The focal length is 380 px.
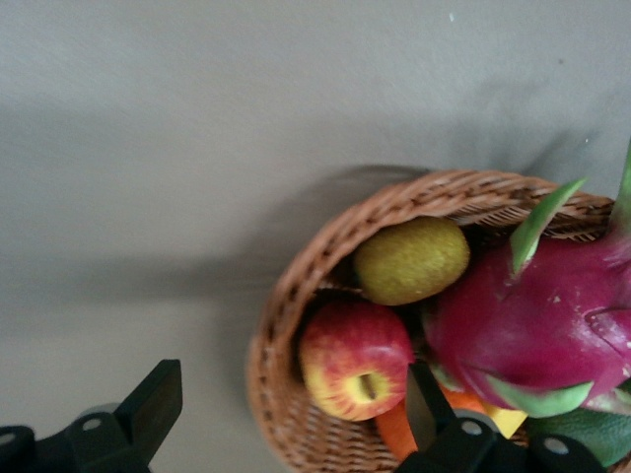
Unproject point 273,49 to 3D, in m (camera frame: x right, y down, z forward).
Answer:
(-0.026, -0.110, 0.218)

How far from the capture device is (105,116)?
217 mm

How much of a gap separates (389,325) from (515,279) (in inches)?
2.88

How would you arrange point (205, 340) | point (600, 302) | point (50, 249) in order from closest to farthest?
point (600, 302)
point (50, 249)
point (205, 340)

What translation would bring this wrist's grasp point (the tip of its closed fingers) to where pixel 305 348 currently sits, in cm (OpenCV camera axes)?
(0.2, 0.1, 6.1)

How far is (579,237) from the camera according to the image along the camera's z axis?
23.2 cm

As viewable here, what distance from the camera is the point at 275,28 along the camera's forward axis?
0.21 meters

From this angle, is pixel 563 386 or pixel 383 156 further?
pixel 383 156

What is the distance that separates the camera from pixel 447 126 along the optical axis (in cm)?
24.9

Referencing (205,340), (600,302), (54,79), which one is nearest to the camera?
(600,302)

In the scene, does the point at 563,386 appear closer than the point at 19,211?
Yes

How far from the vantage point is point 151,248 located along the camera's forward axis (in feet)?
0.81

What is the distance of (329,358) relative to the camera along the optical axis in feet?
0.70

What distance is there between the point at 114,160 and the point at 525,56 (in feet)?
0.86

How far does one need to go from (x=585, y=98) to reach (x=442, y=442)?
0.26 metres

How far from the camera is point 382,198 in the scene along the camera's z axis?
0.19m

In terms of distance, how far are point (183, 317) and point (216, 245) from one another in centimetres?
5.9

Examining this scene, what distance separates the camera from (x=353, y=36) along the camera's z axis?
0.729 ft

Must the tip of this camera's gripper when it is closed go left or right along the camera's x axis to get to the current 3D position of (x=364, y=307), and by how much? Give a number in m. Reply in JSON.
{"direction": "right", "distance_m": 0.038}

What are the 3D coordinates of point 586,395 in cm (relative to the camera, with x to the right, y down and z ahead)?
(12.6, 7.3, 17.8)

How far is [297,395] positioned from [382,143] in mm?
174

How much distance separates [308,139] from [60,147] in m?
0.14

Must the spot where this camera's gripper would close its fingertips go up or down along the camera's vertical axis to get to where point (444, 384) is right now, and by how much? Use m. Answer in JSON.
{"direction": "down", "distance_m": 0.031}

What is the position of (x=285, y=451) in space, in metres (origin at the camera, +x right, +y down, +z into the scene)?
(-0.021, 0.133, 0.240)

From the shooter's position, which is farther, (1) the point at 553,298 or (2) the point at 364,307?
(2) the point at 364,307

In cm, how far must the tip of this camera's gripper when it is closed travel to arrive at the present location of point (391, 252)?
8.6

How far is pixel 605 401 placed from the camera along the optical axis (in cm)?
20.9
